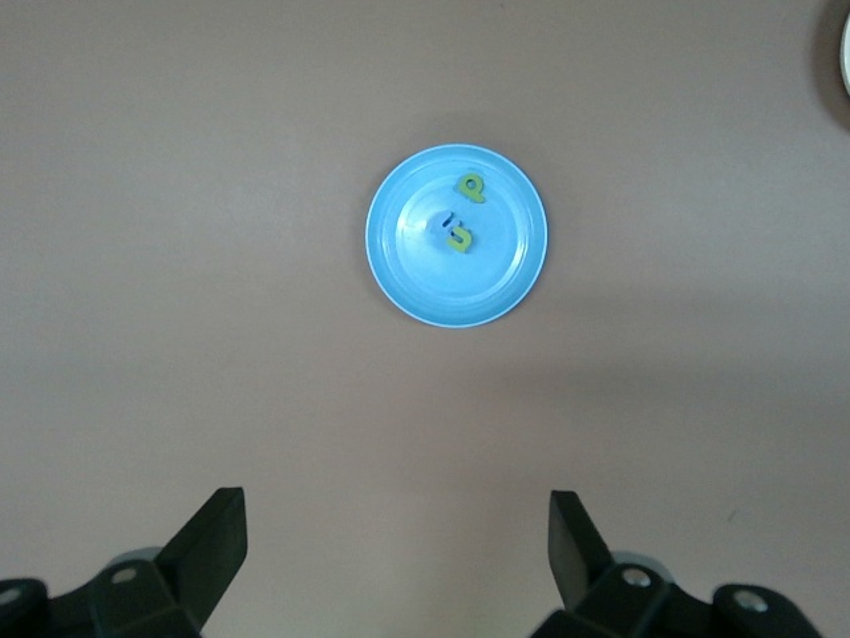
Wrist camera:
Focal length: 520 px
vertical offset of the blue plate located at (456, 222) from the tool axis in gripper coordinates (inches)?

Move the gripper 5.5 in up.

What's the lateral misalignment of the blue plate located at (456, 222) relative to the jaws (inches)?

1.6 in right, roughly.

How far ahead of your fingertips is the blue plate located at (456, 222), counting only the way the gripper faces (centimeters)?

Estimated 42.3 cm.

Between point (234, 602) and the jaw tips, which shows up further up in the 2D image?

The jaw tips are further up in the 2D image.

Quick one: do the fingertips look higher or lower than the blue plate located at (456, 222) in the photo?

The fingertips are lower in the photo.

